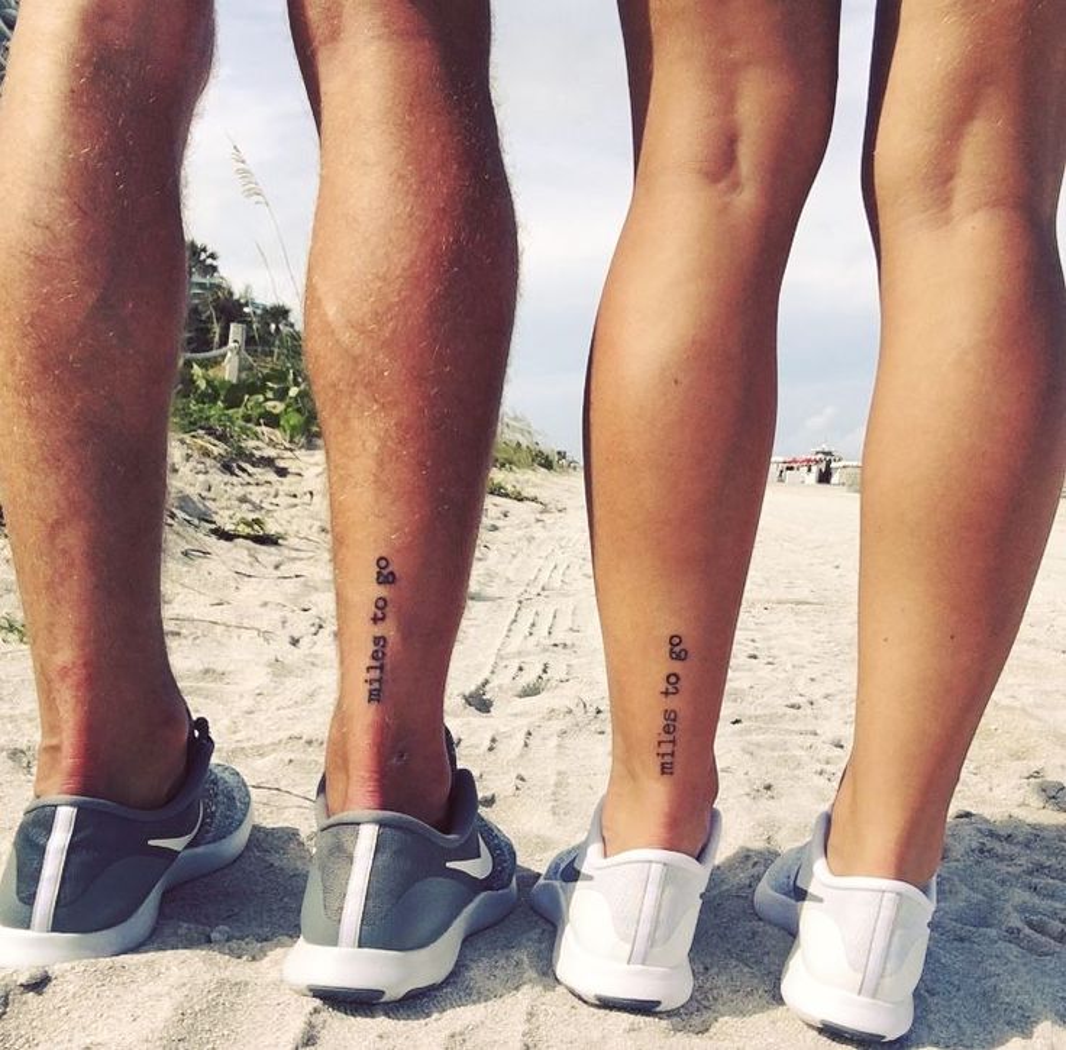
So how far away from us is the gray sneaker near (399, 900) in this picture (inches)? 35.2 inches
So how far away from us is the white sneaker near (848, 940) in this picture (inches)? 35.2 inches
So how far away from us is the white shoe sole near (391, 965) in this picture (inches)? 34.8 inches
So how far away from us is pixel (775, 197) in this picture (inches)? 35.8 inches
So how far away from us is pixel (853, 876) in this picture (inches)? 35.7 inches
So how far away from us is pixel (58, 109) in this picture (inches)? 35.1 inches
